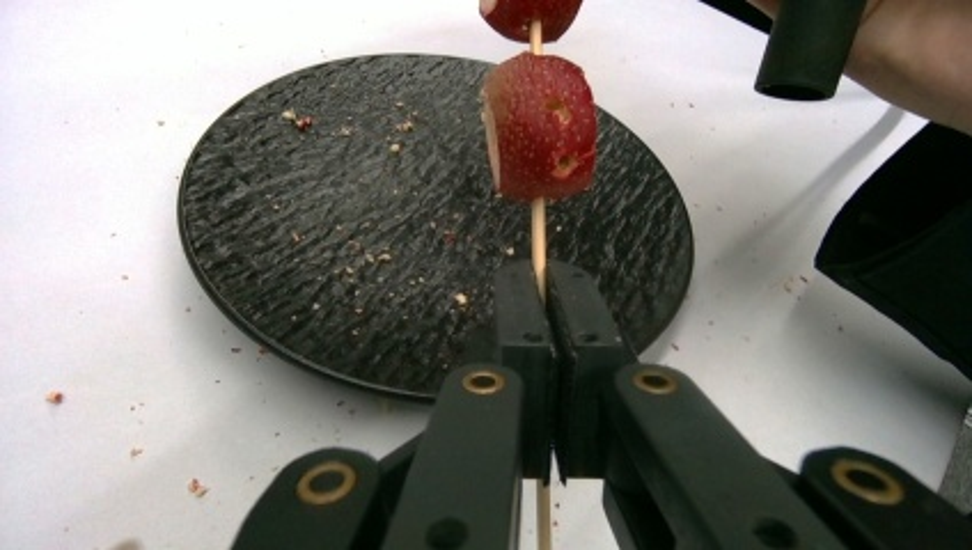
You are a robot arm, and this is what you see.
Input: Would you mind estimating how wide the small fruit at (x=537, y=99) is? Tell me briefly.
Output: Width-wise, the small fruit at (x=537, y=99) comes in at 2.1 centimeters.
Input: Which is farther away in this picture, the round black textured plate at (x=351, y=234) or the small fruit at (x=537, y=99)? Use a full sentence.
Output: Checking the round black textured plate at (x=351, y=234) against the small fruit at (x=537, y=99), the farther from the camera turns out to be the round black textured plate.
